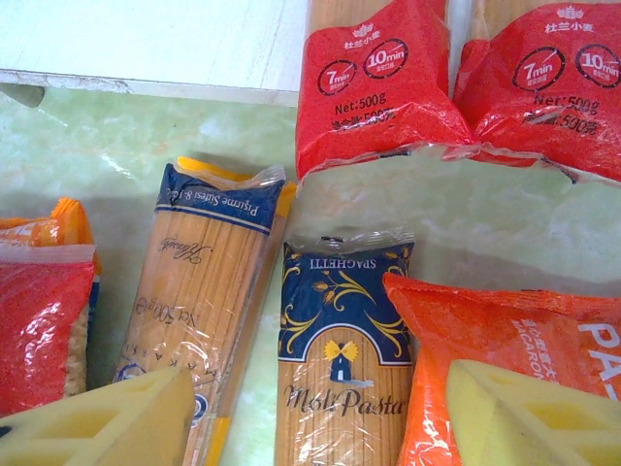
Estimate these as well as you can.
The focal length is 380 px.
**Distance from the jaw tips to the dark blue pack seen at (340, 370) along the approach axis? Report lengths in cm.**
8.8 centimeters from the fingertips.

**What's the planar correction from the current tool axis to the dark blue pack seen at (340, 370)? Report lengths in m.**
The gripper should go 0.013 meters right and 0.083 meters down.

